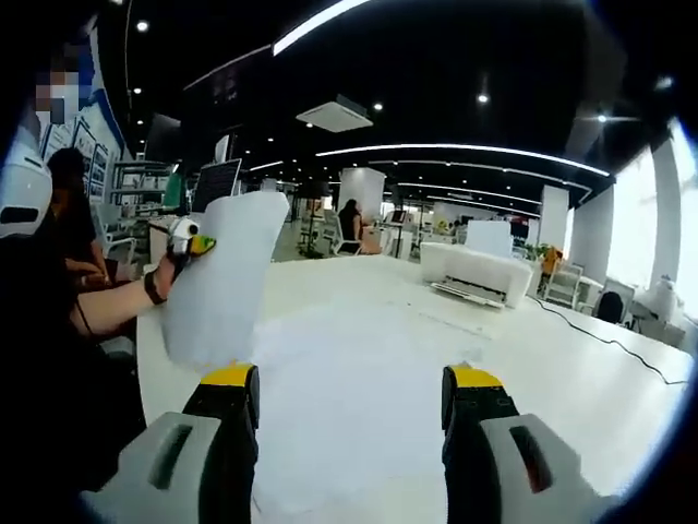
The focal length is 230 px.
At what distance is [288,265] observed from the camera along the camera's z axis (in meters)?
0.803

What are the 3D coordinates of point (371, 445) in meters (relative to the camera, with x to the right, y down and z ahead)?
(0.021, 0.178, 0.173)

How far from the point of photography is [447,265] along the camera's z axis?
0.771 metres

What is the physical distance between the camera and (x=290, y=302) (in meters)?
0.498

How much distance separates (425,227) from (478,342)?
17.552 ft

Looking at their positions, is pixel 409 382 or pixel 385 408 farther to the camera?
pixel 409 382

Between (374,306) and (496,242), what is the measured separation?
68.3 centimetres

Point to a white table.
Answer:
(611, 404)

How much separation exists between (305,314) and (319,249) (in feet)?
13.277

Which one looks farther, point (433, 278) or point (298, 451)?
point (433, 278)

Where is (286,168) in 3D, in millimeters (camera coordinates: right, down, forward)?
(-1561, -2364, 5146)

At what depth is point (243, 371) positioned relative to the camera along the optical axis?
3.58 inches

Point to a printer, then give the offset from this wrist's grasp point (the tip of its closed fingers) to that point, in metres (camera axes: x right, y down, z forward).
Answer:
(474, 273), offset (0.422, -0.026, 0.584)

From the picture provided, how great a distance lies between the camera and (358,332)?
0.408 meters

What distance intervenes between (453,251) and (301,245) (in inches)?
179.10

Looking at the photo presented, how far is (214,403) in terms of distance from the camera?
6.4cm

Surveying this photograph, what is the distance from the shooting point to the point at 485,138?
299.8cm

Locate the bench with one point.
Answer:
[589,382]

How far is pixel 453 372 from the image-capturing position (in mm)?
92

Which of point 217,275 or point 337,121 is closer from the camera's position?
point 217,275
